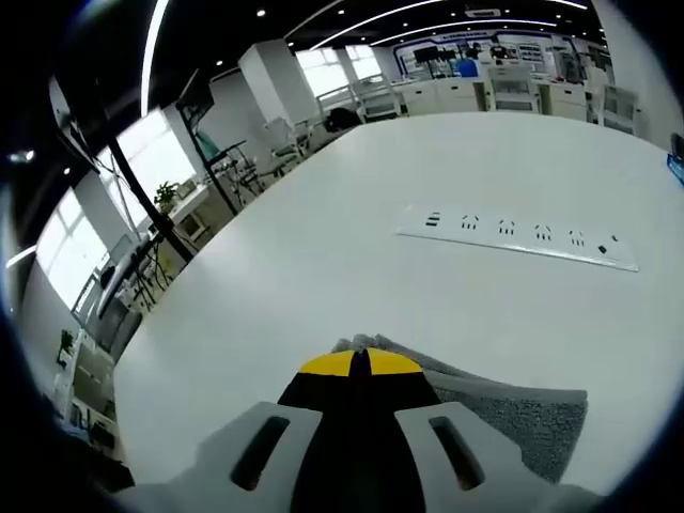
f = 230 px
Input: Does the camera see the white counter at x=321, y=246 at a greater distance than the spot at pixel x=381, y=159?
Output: no
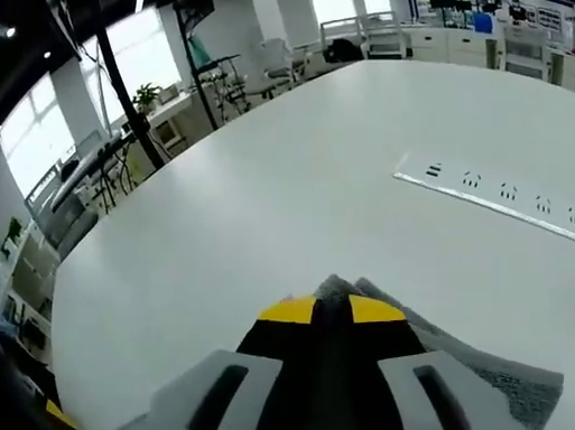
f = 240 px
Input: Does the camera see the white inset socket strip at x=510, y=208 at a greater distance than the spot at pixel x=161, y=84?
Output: no
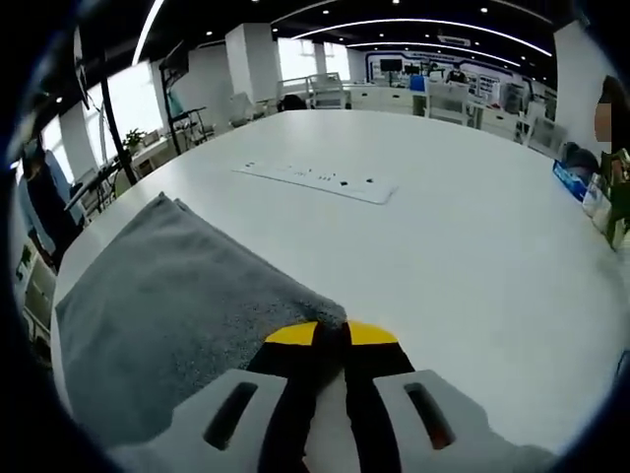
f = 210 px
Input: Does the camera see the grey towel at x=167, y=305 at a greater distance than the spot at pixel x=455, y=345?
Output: yes
